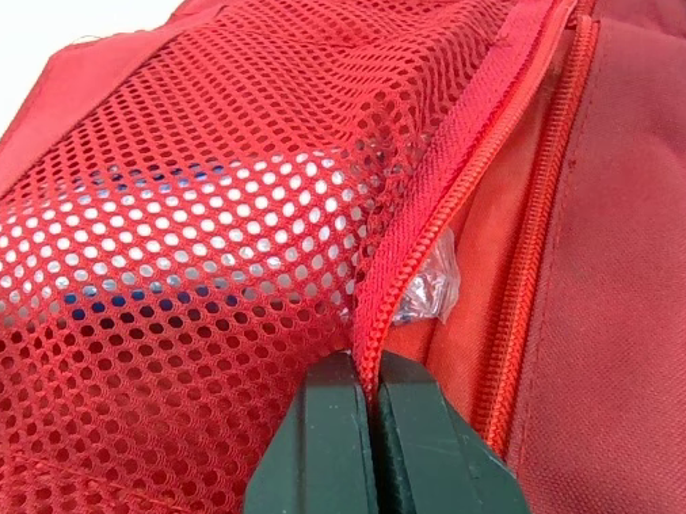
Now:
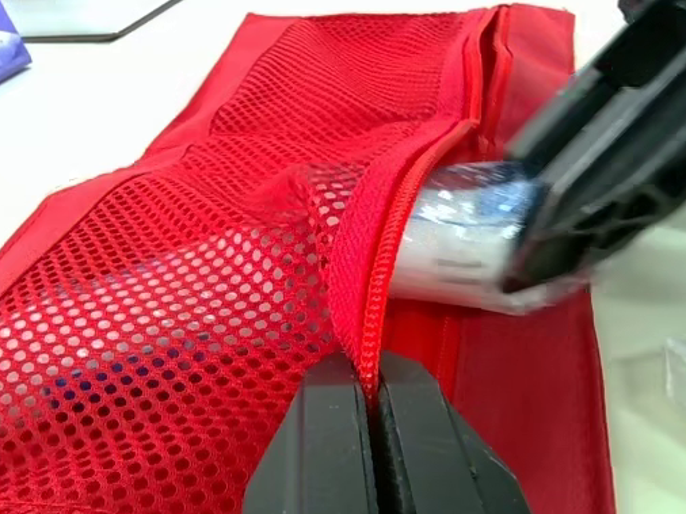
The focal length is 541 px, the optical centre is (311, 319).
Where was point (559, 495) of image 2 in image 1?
[665, 340]
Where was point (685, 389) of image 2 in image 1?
out of view
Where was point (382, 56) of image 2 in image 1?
out of view
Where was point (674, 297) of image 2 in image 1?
out of view
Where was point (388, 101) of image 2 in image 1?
out of view
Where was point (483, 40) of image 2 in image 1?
out of view
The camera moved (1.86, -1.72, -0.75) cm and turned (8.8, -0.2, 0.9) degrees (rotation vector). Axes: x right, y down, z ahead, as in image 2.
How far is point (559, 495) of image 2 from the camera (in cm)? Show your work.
In image 1: (665, 340)
Lens distortion: small
Corrected for the turn = (665, 340) rotated by (-8.8, 0.2, -0.9) degrees = (675, 419)
Shift in x = 675 − 559 = 116 px
Pixels from centre = 675 − 311 = 364 px
Depth = (focal length × move right − pixels from centre × move ahead) ÷ shift = (541 × 1.86 − 364 × (-0.75)) ÷ 116 = (1006.26 − (-273)) ÷ 116 = 1279.26 ÷ 116 = 11.0 cm
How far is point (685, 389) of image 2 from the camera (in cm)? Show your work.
In image 1: out of view, so can't triangulate
Estimated depth ≈ 12.1 cm
